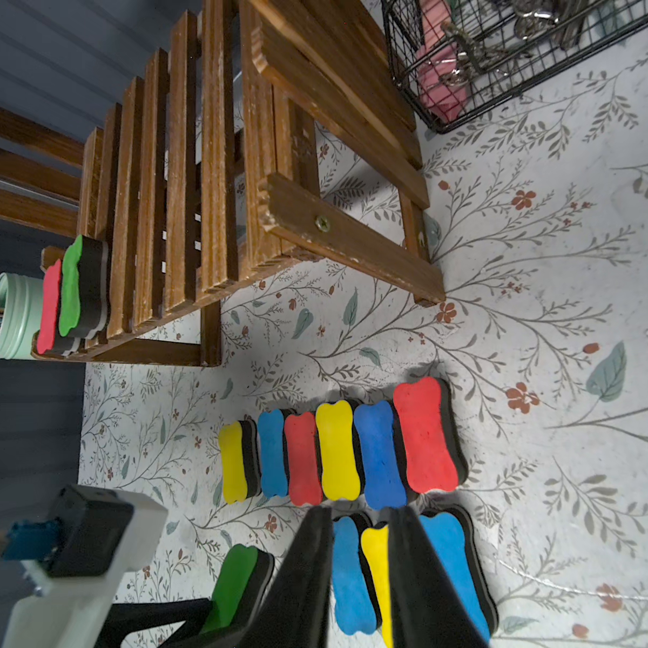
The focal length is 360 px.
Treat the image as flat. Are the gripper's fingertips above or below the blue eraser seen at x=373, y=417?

The gripper's fingertips appear below the blue eraser seen at x=373, y=417 in the image.

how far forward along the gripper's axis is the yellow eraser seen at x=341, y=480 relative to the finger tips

Approx. 6 inches.

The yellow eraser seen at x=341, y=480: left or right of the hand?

Confirmed: left.

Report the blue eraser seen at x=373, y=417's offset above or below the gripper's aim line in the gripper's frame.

Shift 4 inches down.

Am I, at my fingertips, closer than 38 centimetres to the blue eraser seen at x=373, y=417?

Yes.

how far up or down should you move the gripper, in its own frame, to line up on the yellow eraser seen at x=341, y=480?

Shift 6 inches down.

